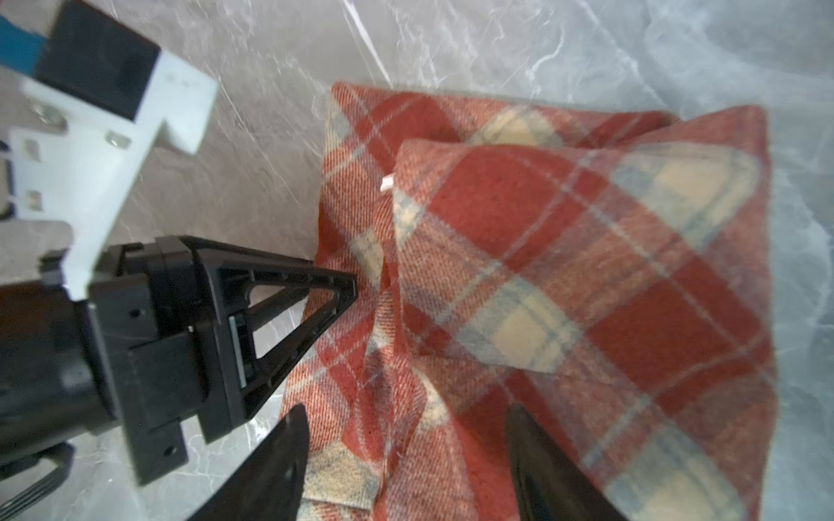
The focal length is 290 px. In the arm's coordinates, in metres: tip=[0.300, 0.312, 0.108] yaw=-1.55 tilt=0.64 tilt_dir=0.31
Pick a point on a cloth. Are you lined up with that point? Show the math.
Cloth: at (564, 270)
Where the gripper would land if it went straight down: (426, 377)
Offset right in the image ≈ 0.061 m
Offset up in the image ≈ 0.047 m
Image right, in the arm's axes = (cos(yaw), sin(yaw)) = (cos(-1.55), sin(-1.55)) = (0.021, -1.000)
Image up, in the arm's axes = (-sin(yaw), cos(yaw)) = (1.000, 0.021)
Move = offset right × image right + offset up × image up = 0.061 × (0.021, -1.000) + 0.047 × (1.000, 0.021) = (0.048, -0.060) m
New position = tip + move = (0.300, 0.312) + (0.048, -0.060) = (0.348, 0.252) m
Distance to move = √(0.048² + (-0.060)²) = 0.077 m
Lined up (within 0.02 m)? 0.077 ≥ 0.02, so no
